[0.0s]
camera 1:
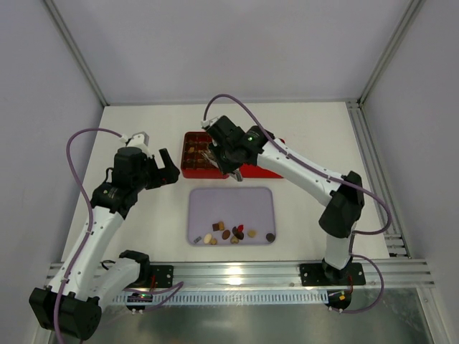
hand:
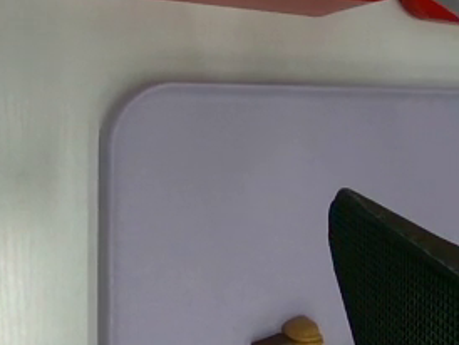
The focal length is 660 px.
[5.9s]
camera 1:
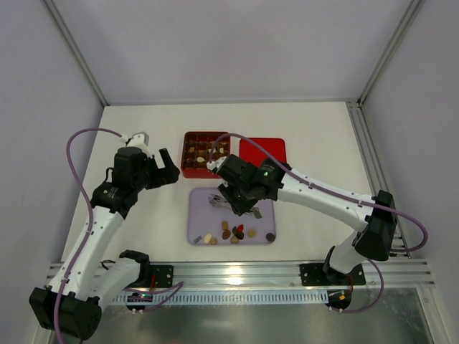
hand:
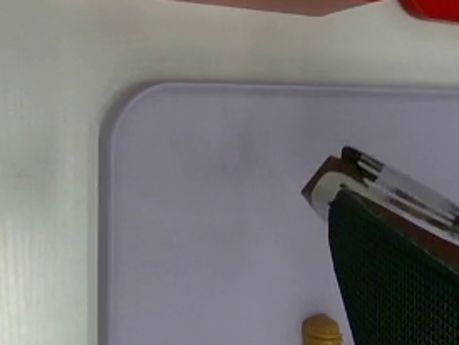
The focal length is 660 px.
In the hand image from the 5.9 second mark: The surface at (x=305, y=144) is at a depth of 388 mm.
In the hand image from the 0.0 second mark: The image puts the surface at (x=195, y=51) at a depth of 355 mm.
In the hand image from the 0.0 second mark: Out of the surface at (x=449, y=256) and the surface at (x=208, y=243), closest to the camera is the surface at (x=449, y=256).
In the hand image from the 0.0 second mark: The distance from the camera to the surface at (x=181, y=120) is 353 mm.
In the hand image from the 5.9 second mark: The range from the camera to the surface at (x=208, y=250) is 364 mm.
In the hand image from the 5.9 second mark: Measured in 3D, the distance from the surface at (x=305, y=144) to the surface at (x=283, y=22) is 71 mm.
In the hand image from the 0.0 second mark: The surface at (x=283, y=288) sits 387 mm from the camera.
